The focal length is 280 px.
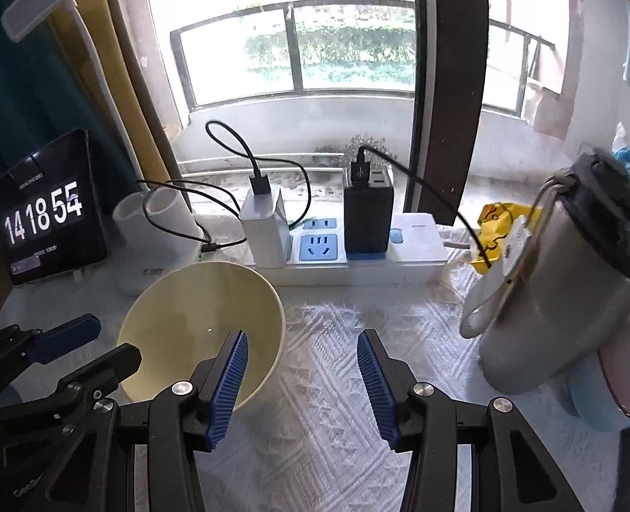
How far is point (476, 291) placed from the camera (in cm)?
16.6

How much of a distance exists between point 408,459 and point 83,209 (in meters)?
0.409

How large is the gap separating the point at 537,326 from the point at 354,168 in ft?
0.521

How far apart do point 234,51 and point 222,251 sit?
169.1 cm

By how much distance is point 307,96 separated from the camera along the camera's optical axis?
1.477 metres

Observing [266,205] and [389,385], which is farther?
[266,205]

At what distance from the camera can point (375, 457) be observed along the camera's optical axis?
14.7 cm

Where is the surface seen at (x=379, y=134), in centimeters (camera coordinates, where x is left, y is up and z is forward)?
(-39.1, 72.8, 153.1)

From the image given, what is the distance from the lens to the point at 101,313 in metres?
0.235

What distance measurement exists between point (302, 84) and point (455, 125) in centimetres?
152.1

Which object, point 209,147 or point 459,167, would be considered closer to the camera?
point 459,167

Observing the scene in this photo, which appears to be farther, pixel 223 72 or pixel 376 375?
pixel 223 72

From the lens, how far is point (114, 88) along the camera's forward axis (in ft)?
0.621

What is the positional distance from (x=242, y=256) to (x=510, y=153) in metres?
1.863

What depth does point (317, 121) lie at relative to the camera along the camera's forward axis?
155.4 cm

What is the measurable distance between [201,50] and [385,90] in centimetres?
120.5

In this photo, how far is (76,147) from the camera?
0.225 m

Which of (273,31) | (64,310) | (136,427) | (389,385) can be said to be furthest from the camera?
(273,31)

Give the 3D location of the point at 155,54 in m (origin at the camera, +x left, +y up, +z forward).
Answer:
(1.013, 1.324, 1.229)

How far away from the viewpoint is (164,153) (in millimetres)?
297

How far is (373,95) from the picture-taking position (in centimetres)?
147.6

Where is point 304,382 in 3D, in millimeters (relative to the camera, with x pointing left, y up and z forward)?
(7, -93, 190)

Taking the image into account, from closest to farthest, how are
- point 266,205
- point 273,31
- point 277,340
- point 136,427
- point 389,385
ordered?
1. point 136,427
2. point 389,385
3. point 277,340
4. point 266,205
5. point 273,31
